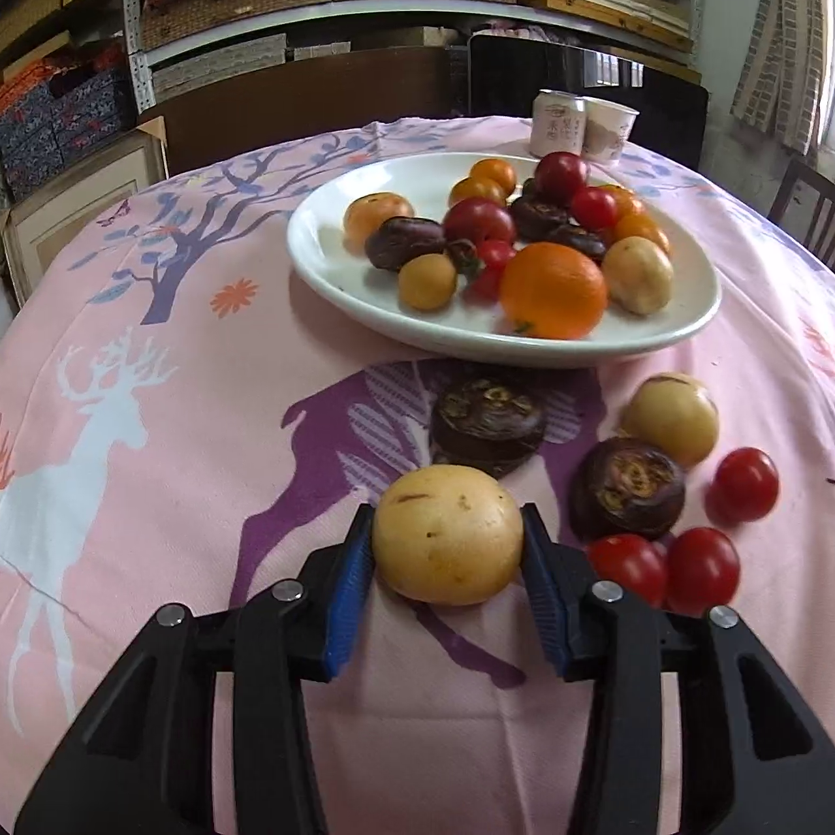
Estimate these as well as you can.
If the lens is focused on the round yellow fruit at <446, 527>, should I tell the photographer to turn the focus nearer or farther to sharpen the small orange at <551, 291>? farther
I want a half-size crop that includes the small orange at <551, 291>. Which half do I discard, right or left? left
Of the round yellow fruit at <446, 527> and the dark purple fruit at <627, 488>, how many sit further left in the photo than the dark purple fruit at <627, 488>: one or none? one
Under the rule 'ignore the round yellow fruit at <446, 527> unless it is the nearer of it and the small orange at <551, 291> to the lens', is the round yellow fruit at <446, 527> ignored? no
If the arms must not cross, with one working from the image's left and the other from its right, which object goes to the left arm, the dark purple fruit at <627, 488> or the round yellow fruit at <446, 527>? the round yellow fruit
